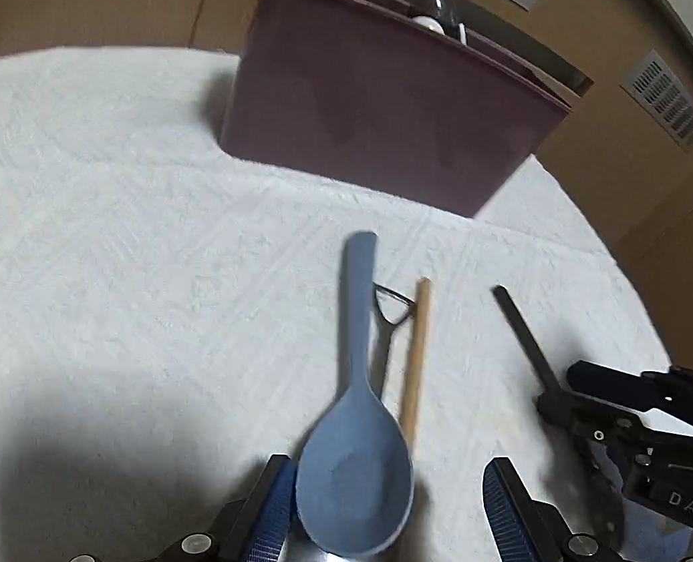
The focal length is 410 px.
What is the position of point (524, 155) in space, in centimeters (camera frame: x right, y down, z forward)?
(10.9, -8.4, 23.7)

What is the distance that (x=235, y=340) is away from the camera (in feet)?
0.487

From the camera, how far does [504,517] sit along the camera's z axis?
0.085m

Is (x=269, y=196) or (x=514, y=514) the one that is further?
(x=269, y=196)

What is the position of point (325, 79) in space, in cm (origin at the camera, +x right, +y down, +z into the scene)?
(-1.2, -10.1, 18.8)

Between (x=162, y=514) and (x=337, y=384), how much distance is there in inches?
3.16

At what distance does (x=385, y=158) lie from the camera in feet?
0.760

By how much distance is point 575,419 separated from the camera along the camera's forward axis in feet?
0.540

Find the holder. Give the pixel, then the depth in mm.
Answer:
(387,104), 202 mm

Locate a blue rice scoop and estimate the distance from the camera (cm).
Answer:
[356,452], 12.7 cm

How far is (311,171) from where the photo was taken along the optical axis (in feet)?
0.765

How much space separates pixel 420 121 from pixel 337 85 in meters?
0.051

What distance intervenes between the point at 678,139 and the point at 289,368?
749 mm

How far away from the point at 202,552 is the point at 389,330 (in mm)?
129

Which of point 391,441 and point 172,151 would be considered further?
point 172,151

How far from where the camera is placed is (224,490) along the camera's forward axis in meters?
0.112

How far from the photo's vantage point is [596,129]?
481 millimetres

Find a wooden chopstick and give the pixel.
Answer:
(408, 429)

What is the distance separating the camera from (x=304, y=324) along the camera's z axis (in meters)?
0.165

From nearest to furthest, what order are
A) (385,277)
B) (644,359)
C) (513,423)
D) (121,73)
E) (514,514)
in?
(514,514)
(513,423)
(385,277)
(121,73)
(644,359)
